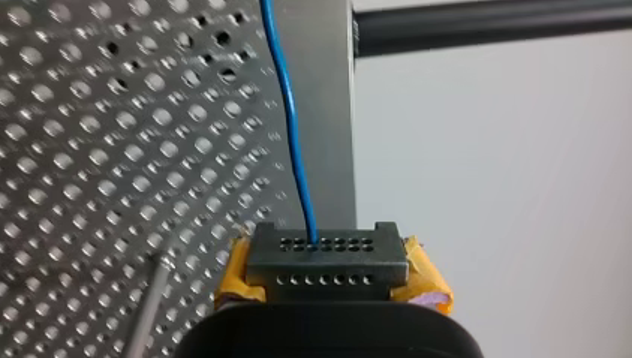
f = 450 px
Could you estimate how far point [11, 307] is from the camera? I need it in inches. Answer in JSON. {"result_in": 12}
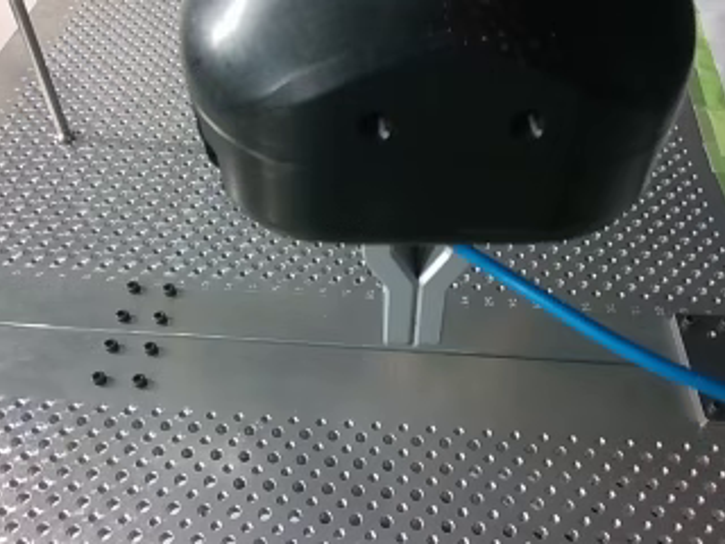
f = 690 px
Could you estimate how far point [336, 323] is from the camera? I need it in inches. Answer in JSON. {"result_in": 22}
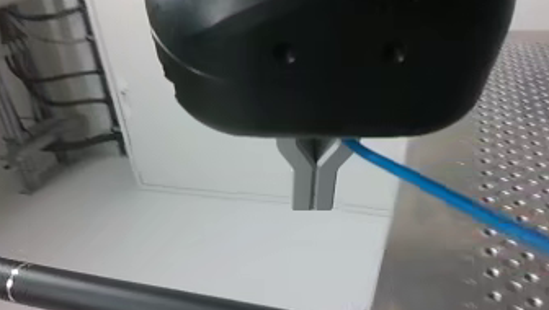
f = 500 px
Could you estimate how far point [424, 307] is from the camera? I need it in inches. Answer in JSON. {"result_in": 10}
